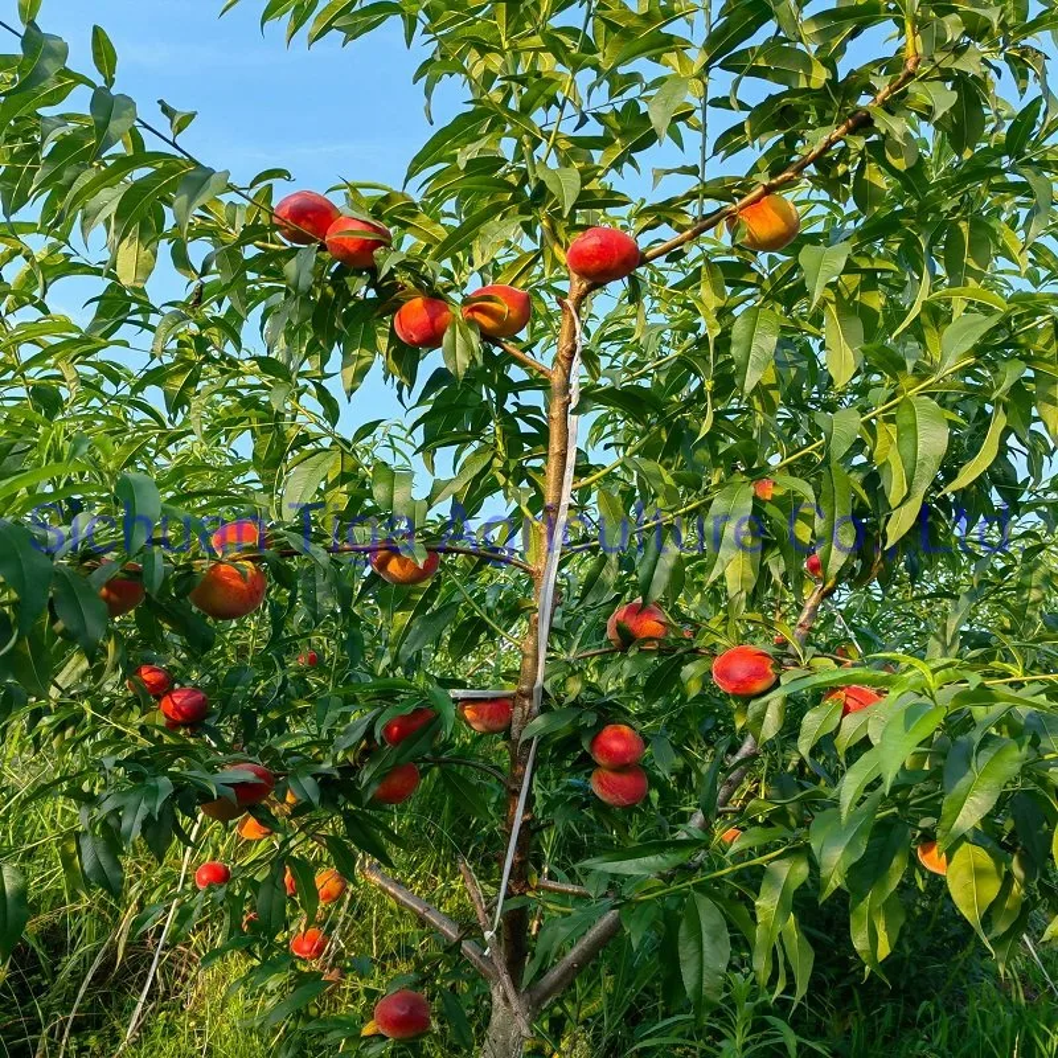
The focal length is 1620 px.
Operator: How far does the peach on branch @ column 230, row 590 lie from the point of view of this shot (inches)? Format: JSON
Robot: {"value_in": 59.7}
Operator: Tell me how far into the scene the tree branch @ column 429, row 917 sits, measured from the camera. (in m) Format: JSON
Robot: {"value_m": 1.754}
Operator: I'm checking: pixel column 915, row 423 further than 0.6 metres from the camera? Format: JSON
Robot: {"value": true}
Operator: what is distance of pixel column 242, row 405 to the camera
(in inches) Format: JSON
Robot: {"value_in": 65.7}
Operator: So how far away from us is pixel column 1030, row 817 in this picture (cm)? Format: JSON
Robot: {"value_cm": 129.5}
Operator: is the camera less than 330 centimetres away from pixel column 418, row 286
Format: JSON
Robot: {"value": true}
